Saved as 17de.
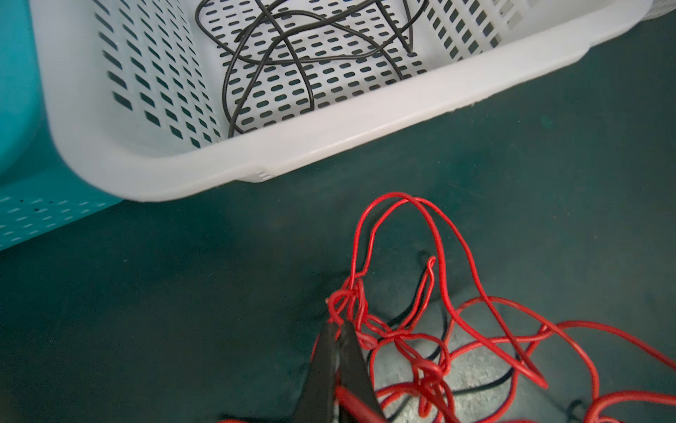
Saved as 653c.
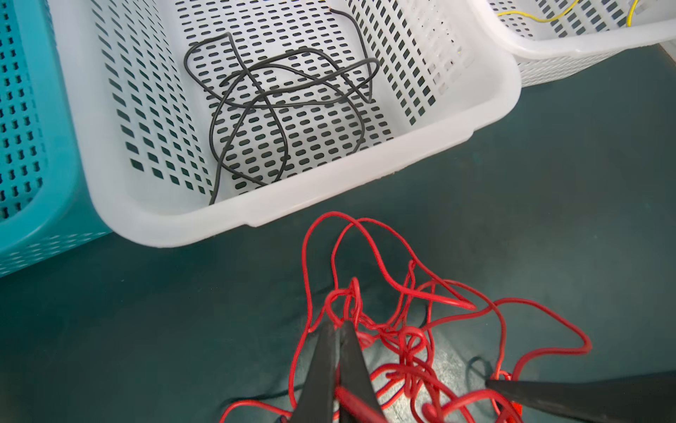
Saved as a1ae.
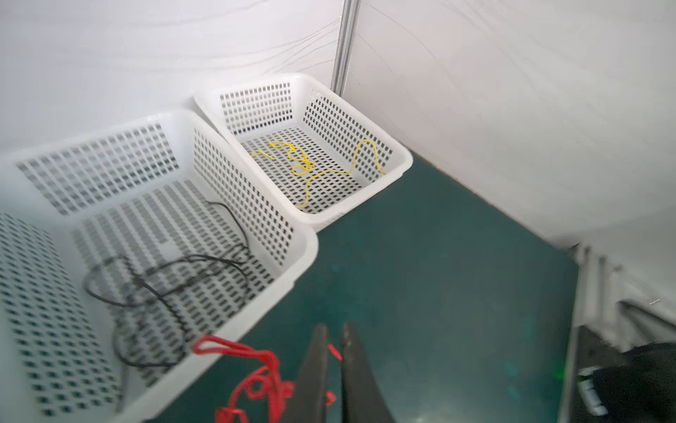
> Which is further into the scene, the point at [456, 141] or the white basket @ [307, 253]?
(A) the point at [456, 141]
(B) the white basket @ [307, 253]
A
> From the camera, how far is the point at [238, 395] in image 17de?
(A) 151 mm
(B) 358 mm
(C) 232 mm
A
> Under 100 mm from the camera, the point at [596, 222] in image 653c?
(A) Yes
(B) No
B
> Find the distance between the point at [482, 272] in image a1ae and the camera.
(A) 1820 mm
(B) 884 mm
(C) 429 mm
C
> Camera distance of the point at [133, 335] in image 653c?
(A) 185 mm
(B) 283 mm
A
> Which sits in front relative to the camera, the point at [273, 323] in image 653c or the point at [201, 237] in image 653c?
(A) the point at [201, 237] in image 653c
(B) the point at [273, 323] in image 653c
A
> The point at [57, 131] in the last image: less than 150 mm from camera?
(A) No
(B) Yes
A
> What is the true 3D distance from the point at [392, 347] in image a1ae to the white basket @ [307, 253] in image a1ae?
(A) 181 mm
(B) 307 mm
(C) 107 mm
A
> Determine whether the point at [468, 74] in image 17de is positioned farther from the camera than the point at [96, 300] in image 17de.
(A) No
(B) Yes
A
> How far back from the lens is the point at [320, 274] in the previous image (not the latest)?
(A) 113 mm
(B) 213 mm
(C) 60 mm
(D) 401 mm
B
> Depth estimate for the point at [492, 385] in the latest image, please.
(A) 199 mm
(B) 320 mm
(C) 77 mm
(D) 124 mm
B
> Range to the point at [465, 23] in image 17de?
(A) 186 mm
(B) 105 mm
A
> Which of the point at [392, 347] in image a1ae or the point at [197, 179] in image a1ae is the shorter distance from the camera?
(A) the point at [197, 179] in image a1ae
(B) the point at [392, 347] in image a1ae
B
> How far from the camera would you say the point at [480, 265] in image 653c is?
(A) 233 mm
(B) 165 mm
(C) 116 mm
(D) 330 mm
A
